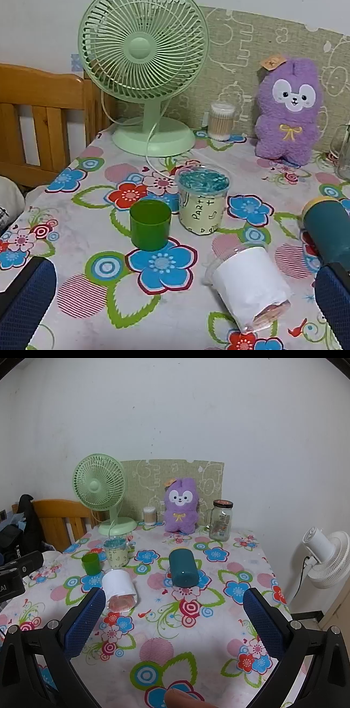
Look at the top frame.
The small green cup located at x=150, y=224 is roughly 4.9 centimetres across.
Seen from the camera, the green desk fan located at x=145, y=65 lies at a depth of 47.6 centimetres.
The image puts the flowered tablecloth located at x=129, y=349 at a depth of 26.1 centimetres.
